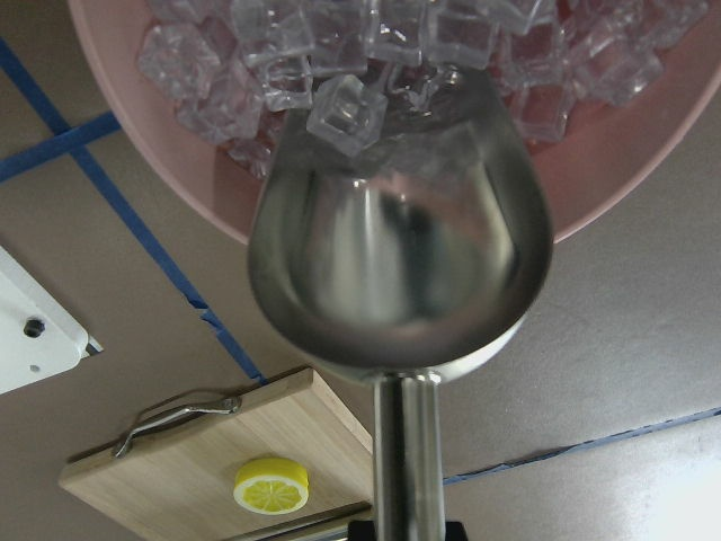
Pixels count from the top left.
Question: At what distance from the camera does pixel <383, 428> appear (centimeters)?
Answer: 12.9 centimeters

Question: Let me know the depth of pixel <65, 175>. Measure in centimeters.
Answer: 28.1 centimeters

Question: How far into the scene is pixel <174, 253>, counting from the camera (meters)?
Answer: 0.315 meters

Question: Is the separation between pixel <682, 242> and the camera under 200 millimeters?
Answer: no

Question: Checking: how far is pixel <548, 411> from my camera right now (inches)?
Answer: 16.7 inches

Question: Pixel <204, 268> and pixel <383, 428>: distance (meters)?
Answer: 0.223 meters

